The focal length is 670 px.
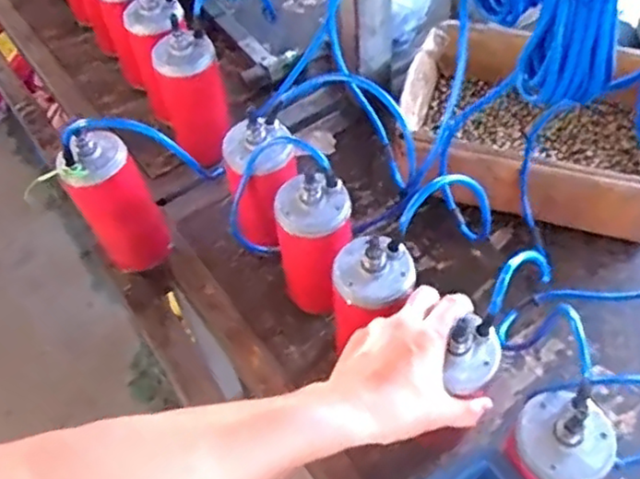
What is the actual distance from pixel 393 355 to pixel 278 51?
68.0 cm

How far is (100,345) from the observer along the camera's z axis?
1.734m

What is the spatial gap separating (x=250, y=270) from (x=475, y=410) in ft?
1.140

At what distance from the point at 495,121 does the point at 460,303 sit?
1.383 ft

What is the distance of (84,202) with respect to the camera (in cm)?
70.2

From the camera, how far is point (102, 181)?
69.6cm

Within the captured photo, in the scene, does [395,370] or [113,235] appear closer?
[395,370]

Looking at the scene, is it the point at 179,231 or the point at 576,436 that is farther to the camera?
the point at 179,231

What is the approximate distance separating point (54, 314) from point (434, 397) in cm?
139.8

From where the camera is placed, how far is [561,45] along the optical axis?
0.485m

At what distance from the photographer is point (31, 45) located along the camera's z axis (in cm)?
102.6

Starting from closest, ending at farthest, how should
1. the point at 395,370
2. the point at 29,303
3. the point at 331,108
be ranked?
the point at 395,370, the point at 331,108, the point at 29,303

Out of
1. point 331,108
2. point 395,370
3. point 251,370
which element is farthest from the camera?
point 331,108

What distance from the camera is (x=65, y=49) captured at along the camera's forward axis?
3.380ft

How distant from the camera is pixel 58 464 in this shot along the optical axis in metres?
0.392

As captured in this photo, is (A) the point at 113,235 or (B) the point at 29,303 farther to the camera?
(B) the point at 29,303

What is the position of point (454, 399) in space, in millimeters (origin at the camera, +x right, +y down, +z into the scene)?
(110, 131, 547)

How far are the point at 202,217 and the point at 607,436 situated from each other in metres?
0.542

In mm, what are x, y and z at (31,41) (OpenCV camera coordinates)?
(-437, -300, 1016)

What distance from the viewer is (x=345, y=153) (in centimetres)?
92.6

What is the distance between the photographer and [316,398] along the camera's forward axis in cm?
51.1

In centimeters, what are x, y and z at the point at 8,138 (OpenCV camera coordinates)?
(-88.1, -28.6, 189.5)

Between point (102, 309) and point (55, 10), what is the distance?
0.842m
